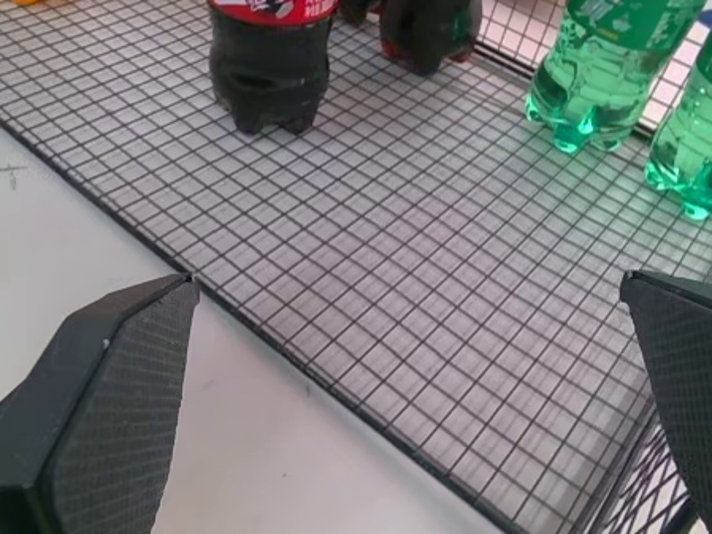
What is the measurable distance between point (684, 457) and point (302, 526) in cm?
14.4

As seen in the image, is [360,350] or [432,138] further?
[432,138]

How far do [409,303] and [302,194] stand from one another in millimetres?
80

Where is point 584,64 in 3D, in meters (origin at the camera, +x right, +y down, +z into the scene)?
(0.113, -0.100, 0.305)

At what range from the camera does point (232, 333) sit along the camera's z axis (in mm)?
246

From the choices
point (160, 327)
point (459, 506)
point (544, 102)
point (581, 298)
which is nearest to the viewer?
point (160, 327)

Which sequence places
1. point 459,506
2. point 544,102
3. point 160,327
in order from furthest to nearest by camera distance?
point 544,102, point 459,506, point 160,327

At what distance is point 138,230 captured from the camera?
0.275 m

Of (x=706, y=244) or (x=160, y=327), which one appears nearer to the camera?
(x=160, y=327)

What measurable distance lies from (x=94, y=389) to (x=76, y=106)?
30.5cm

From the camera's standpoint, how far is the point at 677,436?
0.088 m

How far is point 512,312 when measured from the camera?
0.900 ft

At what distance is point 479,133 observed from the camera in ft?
1.190

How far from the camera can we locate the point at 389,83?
38.4 cm

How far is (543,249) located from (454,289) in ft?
0.186

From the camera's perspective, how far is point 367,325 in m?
0.259

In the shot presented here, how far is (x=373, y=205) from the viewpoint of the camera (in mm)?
307

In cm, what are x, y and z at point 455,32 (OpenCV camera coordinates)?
(5.9, -13.8, 36.4)

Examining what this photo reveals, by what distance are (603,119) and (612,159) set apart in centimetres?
3.8

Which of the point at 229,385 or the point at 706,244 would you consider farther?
the point at 706,244

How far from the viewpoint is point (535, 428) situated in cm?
23.8

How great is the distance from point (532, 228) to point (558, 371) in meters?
0.085

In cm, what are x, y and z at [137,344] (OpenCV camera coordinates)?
(-2.7, 1.0, 7.8)
